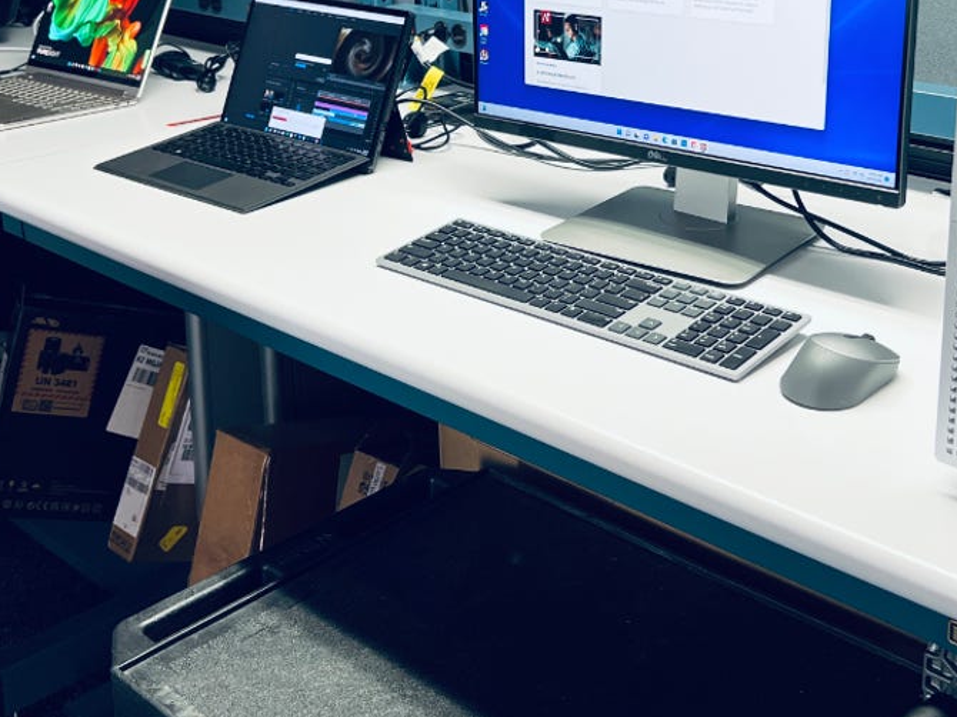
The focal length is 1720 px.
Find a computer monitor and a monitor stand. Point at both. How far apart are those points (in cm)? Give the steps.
Computer monitor: pixel (703, 12), depth ≈ 161.9 cm
Monitor stand: pixel (686, 229), depth ≈ 168.7 cm
Difference in the image plane ≈ 20.9 cm
Depth difference = 168.7 − 161.9 = 6.8 cm
Distance = √(difference in the image plane² + depth difference²) = √(20.9² + 6.8²) = 22.0 cm
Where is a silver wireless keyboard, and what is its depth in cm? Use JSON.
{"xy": [602, 296], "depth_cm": 153.3}
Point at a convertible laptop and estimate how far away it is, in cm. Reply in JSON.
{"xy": [289, 107], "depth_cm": 199.2}
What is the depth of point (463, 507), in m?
1.799
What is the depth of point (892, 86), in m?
1.516
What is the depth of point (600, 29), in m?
1.697
